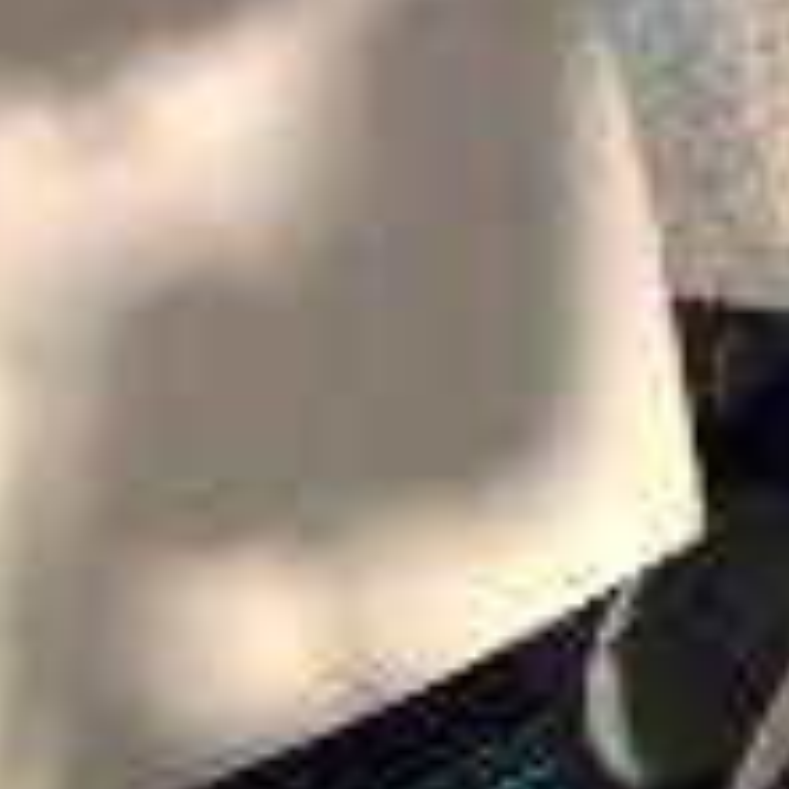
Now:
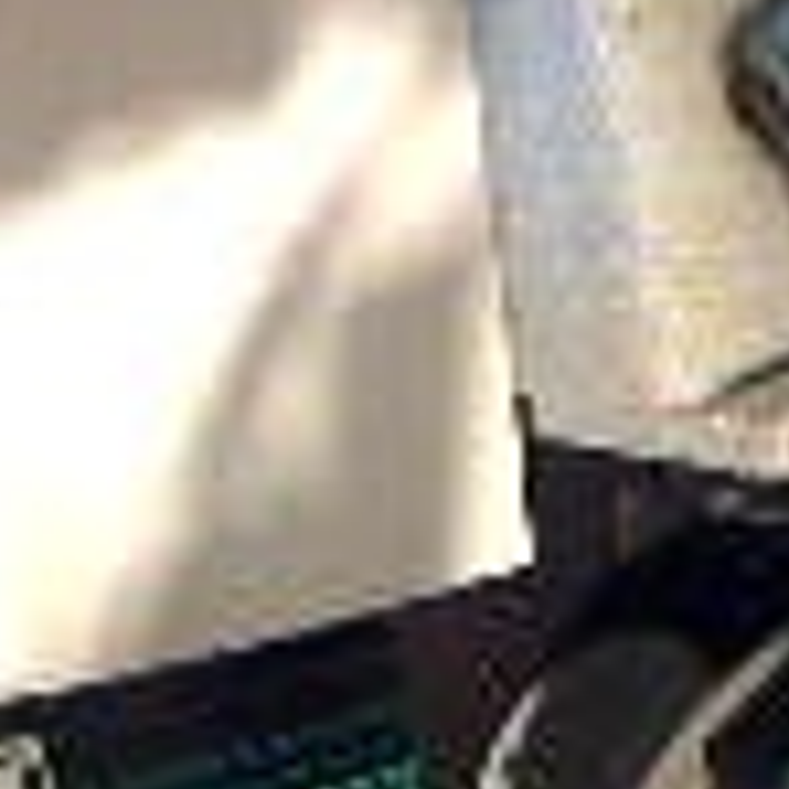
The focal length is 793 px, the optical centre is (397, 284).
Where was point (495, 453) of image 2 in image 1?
[652, 390]
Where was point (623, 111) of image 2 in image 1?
out of view
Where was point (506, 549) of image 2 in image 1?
[656, 530]
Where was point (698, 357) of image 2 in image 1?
out of view
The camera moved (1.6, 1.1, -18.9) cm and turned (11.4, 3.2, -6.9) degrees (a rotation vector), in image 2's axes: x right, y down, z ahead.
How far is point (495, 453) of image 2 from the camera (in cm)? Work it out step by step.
In image 1: (652, 390)
Lens distortion: too large to triangulate
Depth: about 49.9 cm
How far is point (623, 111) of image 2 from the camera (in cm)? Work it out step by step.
In image 1: out of view, so can't triangulate
Depth: about 100.3 cm
